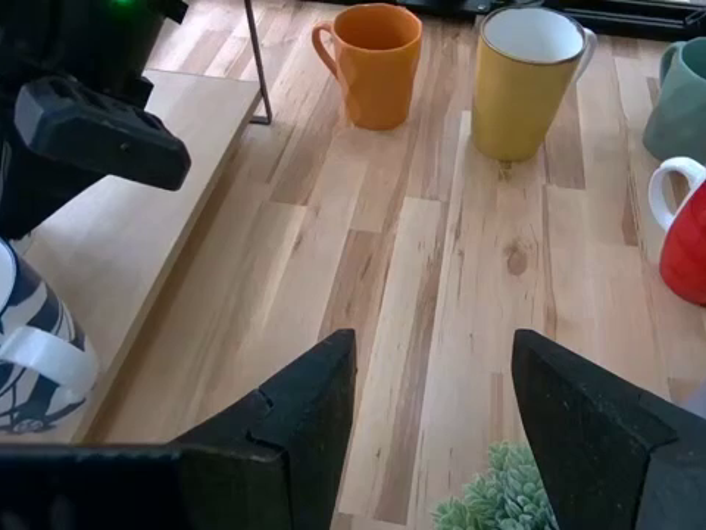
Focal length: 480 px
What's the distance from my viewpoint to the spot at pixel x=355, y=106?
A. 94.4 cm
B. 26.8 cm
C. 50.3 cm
C

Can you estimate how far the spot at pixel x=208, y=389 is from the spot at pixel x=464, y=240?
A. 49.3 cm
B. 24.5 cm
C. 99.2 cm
B

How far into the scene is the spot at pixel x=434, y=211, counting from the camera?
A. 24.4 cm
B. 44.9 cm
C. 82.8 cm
B

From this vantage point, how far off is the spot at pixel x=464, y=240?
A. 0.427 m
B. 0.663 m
A

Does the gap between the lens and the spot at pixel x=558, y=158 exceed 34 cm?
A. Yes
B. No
A

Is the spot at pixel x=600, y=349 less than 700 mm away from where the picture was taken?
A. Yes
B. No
A

